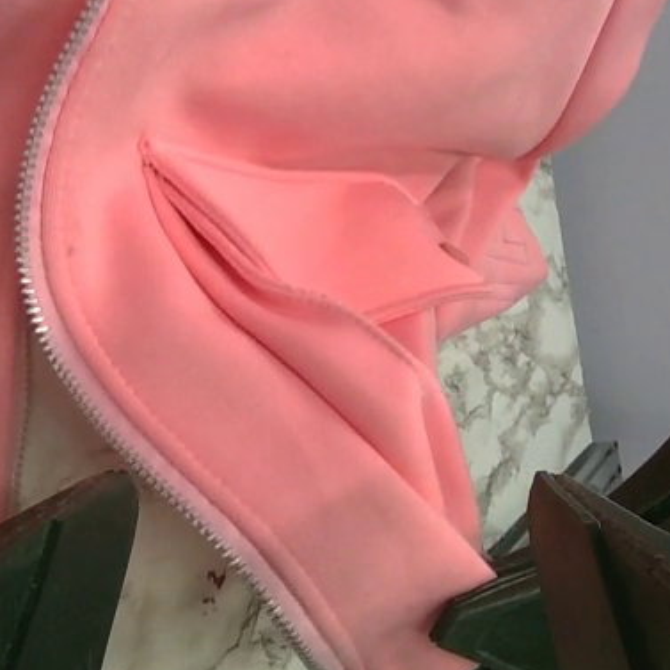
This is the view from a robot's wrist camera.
Is the fingertip distance to the metal zipper teeth at pixel x=64, y=64 shorter than 7 centimeters? Return JSON.
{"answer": false}
